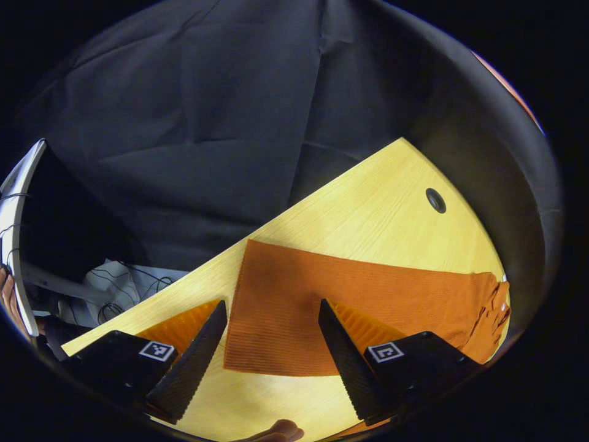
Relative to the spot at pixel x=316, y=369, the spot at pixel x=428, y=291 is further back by 7.7 cm.
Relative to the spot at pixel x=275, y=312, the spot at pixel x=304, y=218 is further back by 5.8 cm.
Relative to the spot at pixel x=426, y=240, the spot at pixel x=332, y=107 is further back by 11.4 cm.
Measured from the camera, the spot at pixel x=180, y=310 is 12.7 cm away.
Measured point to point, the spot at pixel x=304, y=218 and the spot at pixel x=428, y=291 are 20.8 cm apart.
